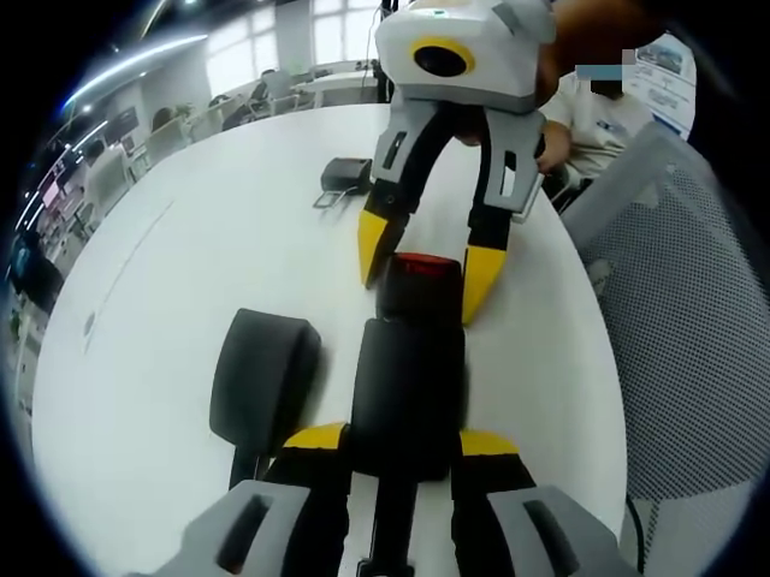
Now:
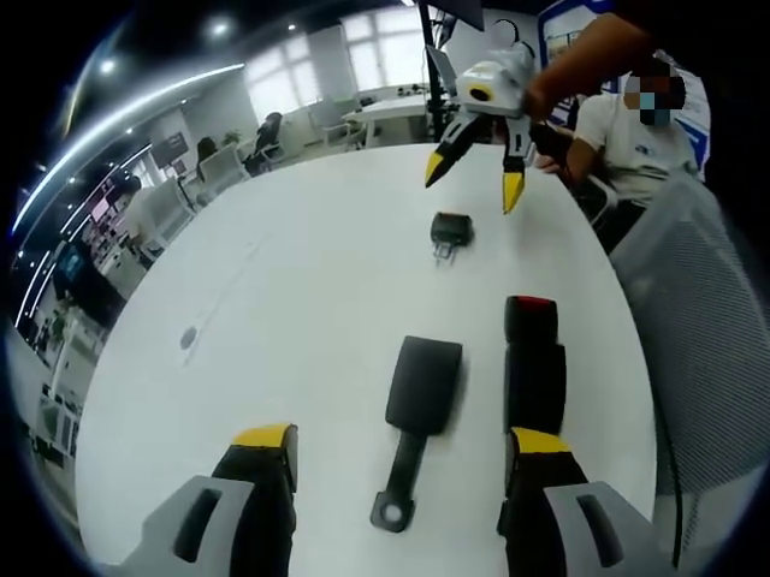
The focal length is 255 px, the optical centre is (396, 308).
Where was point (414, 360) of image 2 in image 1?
[242, 341]
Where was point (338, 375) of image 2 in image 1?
[186, 359]
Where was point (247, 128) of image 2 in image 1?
[200, 100]
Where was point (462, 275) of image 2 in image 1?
[349, 229]
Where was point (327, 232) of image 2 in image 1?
[221, 194]
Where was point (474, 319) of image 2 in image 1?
[351, 284]
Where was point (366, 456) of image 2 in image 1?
[205, 465]
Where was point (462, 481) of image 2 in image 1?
hidden
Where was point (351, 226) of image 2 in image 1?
[245, 185]
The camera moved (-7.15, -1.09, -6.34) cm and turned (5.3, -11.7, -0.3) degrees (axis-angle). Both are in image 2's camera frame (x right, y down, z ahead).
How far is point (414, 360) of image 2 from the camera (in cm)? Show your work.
Same point in image 1: (242, 341)
Lens distortion: too large to triangulate
Depth by eye ≈ 19.4 cm
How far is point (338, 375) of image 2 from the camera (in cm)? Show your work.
Same point in image 1: (186, 359)
Lens distortion: too large to triangulate
Depth by eye ≈ 22.6 cm
